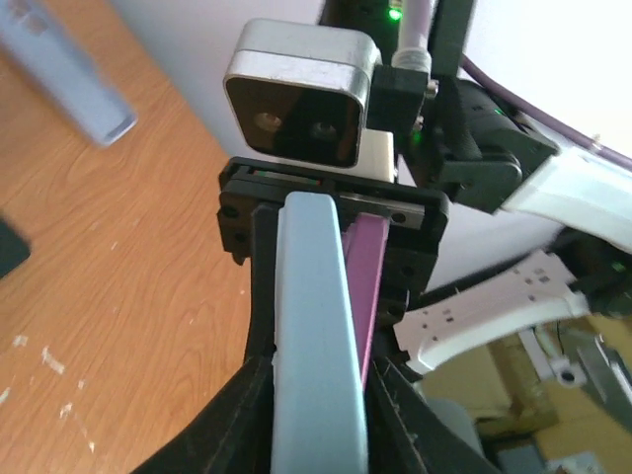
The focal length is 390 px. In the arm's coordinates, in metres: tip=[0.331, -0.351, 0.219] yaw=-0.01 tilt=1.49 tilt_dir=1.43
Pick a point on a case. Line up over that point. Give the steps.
Case: at (362, 281)
Spot straight below the gripper: left of the image
Gap right in the image ≈ 0.013 m
Gap up in the image ≈ 0.045 m
Image right, in the arm's axes = (cos(yaw), sin(yaw)) = (cos(-0.01), sin(-0.01)) = (1.000, -0.010)
Image up, in the arm's axes = (-sin(yaw), cos(yaw)) = (0.010, 1.000)
Move = gap right * image right + gap up * image up = 0.013 * (1.000, -0.010) + 0.045 * (0.010, 1.000) = (0.013, 0.045) m
New position = tip + move = (0.331, -0.351) + (0.013, 0.045) = (0.344, -0.306) m
Distance to move = sqrt(0.013^2 + 0.045^2) = 0.047 m
Lined up to begin with (within 0.02 m)? 0.047 >= 0.02, so no
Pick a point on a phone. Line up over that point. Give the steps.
Phone: at (314, 336)
Spot straight below the gripper: left of the image
Gap right in the image ≈ -0.024 m (as if seen from straight overhead; perspective puts the point's pixel right of the landing spot)
Gap up in the image ≈ -0.010 m
Image right, in the arm's axes = (cos(yaw), sin(yaw)) = (cos(-0.01), sin(-0.01)) = (1.000, -0.010)
Image up, in the arm's axes = (-sin(yaw), cos(yaw)) = (0.010, 1.000)
Move = gap right * image right + gap up * image up = -0.024 * (1.000, -0.010) + (-0.010) * (0.010, 1.000) = (-0.024, -0.010) m
New position = tip + move = (0.331, -0.351) + (-0.024, -0.010) = (0.307, -0.361) m
Distance to move = sqrt((-0.024)^2 + (-0.010)^2) = 0.026 m
Lined up to begin with (within 0.02 m)? 0.026 >= 0.02, so no
